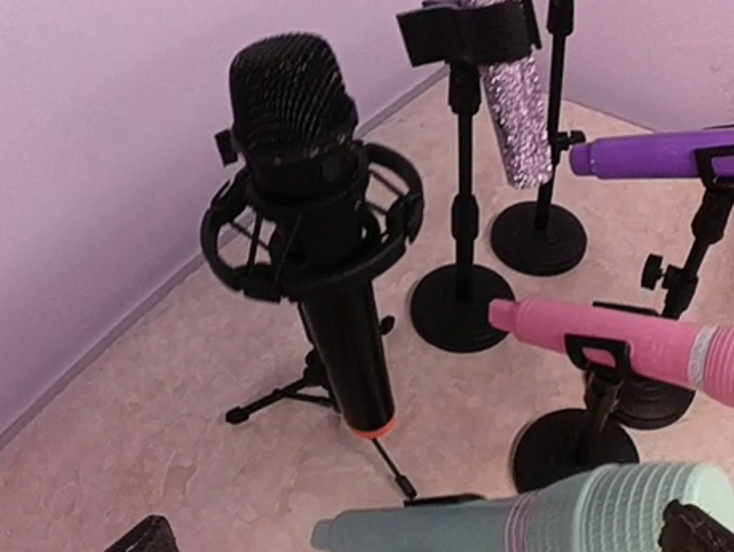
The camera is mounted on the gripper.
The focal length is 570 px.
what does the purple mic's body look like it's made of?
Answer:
It looks like plastic.
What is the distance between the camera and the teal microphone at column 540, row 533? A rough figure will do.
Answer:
156 mm.
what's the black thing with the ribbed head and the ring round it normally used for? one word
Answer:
Recording
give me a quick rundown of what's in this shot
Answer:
Several microphone-shaped objects in black, purple, pink, pale teal and glittery silver are held on black stands over a pale mottled surface beside a plain wall.
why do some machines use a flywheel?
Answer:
A flywheel stores rotational energy and helps keep the machine's speed steady.
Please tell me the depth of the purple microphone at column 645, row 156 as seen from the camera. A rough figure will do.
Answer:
340 mm.
